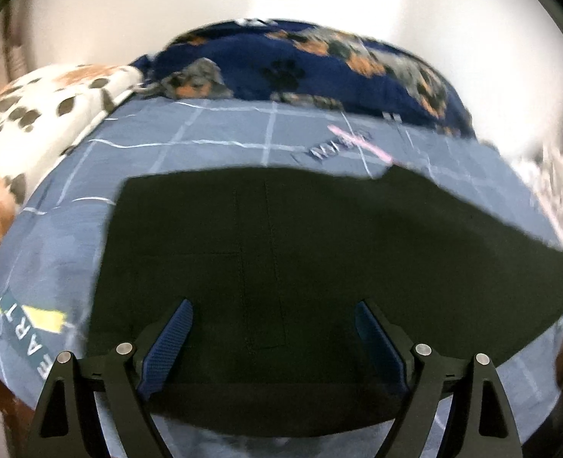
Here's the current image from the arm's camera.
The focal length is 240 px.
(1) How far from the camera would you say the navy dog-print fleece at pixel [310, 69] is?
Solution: About 35.0 centimeters
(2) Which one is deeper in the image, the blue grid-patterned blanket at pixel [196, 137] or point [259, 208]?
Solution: The blue grid-patterned blanket at pixel [196, 137]
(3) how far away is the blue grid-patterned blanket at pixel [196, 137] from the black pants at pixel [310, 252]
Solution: About 23.0 centimeters
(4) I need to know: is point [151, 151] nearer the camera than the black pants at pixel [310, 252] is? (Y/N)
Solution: N
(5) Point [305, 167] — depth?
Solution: About 26.0 centimeters
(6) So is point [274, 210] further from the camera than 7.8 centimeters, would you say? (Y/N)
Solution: Y
